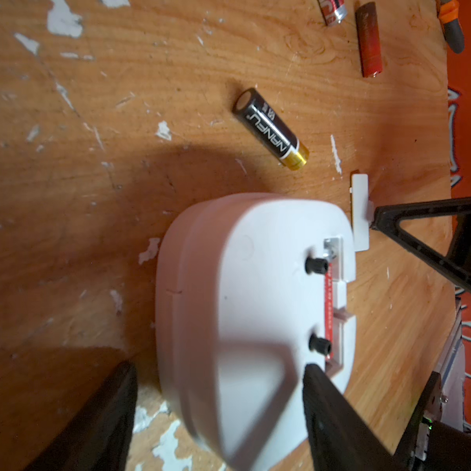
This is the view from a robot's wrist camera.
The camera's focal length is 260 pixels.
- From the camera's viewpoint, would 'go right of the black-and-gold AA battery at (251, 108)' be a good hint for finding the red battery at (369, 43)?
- yes
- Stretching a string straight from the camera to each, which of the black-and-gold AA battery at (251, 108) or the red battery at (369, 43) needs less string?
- the black-and-gold AA battery
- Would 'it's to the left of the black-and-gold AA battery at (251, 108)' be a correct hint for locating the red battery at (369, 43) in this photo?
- no
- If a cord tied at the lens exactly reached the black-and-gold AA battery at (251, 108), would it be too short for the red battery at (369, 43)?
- yes
